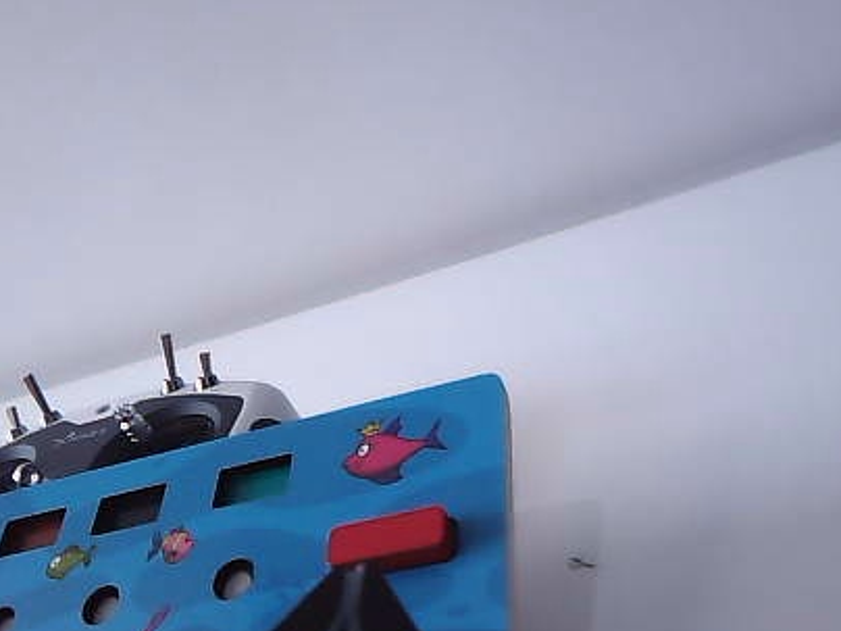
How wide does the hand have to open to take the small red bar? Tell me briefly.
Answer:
Looks like 13 millimeters.
